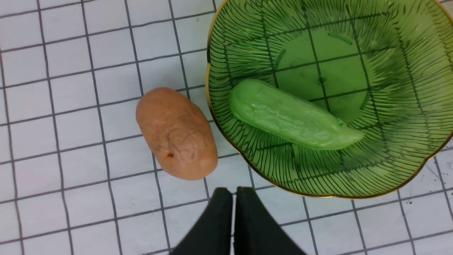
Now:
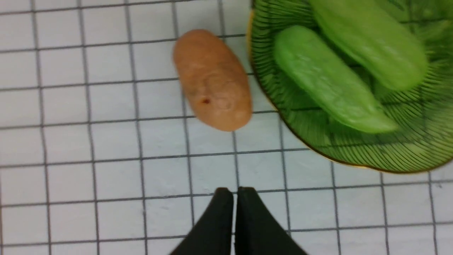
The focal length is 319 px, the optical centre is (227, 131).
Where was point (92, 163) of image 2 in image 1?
[68, 230]
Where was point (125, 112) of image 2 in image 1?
[97, 174]
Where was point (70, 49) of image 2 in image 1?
[41, 119]
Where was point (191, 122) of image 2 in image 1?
[161, 174]
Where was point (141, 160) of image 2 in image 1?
[115, 220]
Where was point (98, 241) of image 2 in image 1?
out of view
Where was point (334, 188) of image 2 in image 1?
[308, 220]
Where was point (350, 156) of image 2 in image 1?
[317, 187]
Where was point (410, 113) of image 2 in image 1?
[369, 138]
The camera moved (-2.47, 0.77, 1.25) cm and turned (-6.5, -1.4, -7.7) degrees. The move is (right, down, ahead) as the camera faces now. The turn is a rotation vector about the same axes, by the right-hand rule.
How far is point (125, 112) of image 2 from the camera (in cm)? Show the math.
Same point in image 1: (97, 174)
Lens distortion: small
Without the rotation = (97, 174) rotated by (6.5, 1.4, 7.7) degrees = (105, 120)
Shift in x = 105 - 125 = -20 px
Pixels from centre = 105 - 227 = -122 px
Depth = (focal length * move right - pixels from centre * move ahead) / shift = (319 * (-2.47) - (-122) * 1.25) / (-20) = (-787.93 - (-152.5)) / (-20) = -635.43 / (-20) = 31.8 cm
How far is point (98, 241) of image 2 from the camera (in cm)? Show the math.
Same point in image 1: out of view, so can't triangulate
Depth ~ 31.9 cm
